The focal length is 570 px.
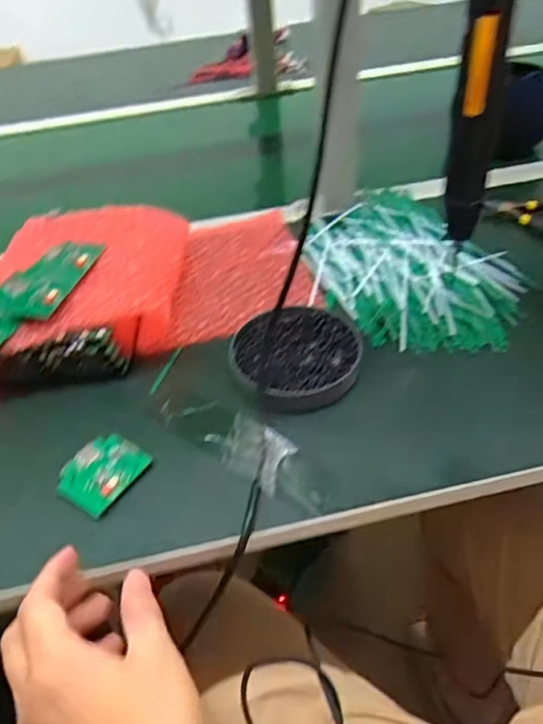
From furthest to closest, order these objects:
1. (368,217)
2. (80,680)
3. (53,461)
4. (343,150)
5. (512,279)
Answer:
1. (343,150)
2. (368,217)
3. (512,279)
4. (53,461)
5. (80,680)

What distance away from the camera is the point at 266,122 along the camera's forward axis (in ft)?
3.468

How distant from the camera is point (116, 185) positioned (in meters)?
1.225

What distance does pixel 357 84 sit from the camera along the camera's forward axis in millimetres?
1184

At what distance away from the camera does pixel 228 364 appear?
518mm

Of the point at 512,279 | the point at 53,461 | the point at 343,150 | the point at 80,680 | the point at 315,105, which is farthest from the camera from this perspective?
the point at 343,150

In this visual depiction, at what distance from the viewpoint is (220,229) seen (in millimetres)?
701

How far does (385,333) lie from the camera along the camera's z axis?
54.7 cm

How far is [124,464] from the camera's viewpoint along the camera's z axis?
44.5 cm

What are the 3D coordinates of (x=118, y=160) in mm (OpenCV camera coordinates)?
(-306, -404, 1146)

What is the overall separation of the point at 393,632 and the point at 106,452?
0.799 m

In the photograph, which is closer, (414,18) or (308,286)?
(308,286)

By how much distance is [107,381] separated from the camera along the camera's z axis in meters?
0.529

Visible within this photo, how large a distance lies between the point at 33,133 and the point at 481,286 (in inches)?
33.98

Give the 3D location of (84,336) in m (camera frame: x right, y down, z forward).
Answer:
(-0.161, -0.022, 0.493)

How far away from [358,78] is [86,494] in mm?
1055

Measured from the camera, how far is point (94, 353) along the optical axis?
50.4 centimetres

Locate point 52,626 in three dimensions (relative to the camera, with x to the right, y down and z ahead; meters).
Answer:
(-0.112, 0.136, 0.294)

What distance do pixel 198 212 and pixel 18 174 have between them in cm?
39.0

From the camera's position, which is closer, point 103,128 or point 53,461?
point 53,461

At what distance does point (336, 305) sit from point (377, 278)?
0.189 ft

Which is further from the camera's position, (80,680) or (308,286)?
(308,286)

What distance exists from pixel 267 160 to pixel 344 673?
938 millimetres
